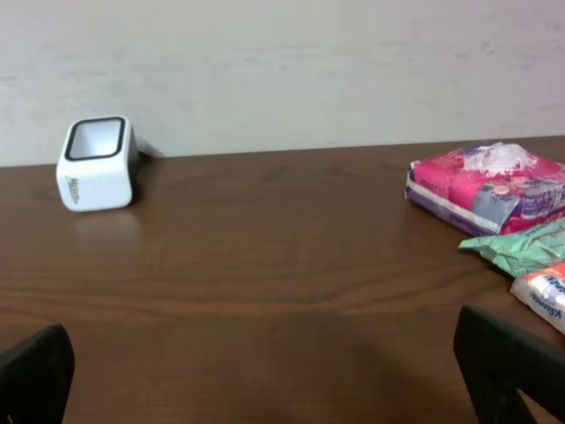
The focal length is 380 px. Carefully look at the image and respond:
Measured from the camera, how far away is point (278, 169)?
0.564 metres

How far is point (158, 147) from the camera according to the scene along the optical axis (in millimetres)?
597

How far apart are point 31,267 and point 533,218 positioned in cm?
50.1

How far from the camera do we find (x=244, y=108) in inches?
22.55

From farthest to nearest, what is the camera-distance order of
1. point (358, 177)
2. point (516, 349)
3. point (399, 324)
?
point (358, 177)
point (399, 324)
point (516, 349)

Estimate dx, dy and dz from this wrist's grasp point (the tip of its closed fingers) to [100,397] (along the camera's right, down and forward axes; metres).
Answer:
(-0.119, 0.096, 0.162)

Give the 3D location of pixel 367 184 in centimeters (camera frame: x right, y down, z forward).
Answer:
(11.2, -3.7, 51.7)

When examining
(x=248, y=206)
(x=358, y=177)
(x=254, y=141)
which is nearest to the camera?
(x=248, y=206)

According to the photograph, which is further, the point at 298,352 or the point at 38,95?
the point at 38,95

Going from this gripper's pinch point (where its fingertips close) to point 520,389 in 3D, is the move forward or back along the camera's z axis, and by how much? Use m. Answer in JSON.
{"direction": "back", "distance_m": 0.022}

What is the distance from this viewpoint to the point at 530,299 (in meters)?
0.317

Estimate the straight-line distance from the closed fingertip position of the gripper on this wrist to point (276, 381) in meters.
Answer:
0.193

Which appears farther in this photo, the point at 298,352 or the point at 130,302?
the point at 130,302

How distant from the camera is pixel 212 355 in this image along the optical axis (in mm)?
286

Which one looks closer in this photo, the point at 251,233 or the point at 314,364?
the point at 314,364

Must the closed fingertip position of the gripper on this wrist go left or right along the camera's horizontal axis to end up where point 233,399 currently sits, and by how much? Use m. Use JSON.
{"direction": "left", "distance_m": 0.025}

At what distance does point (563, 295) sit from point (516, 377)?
28.1 centimetres

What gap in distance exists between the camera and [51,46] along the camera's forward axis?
1.649ft

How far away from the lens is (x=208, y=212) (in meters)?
0.463

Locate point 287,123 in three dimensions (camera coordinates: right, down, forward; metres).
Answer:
(0.007, -0.137, 0.591)

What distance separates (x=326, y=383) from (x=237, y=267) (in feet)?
0.474

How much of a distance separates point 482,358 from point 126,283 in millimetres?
335

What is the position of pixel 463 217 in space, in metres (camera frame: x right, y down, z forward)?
(0.182, 0.005, 0.401)

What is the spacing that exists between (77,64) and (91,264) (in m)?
0.313

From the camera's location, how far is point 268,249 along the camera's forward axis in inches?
15.67

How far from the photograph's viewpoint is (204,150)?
0.606m

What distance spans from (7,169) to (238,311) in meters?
0.519
